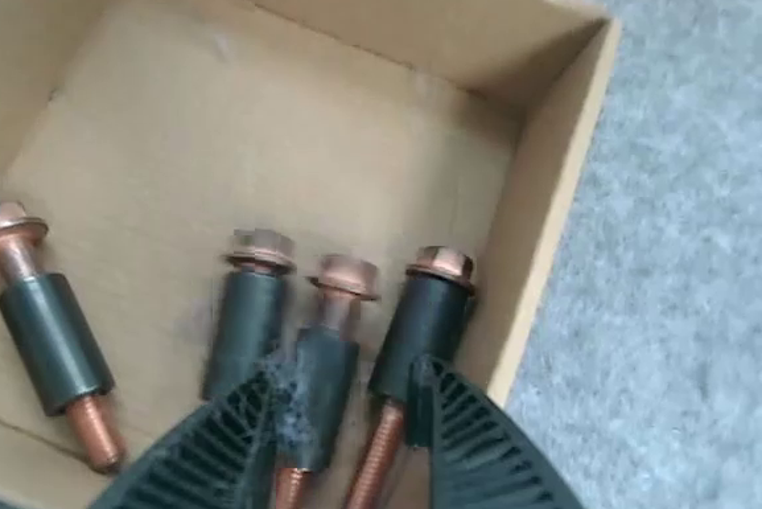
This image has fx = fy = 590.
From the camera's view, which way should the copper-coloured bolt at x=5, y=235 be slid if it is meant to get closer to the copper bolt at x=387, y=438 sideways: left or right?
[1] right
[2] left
1
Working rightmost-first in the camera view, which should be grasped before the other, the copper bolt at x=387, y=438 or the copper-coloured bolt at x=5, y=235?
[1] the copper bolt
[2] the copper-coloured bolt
1
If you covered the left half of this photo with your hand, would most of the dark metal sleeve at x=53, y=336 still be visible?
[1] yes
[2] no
2
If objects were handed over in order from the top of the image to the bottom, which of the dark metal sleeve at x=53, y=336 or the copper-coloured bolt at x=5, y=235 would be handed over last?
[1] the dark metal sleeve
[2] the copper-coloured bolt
1
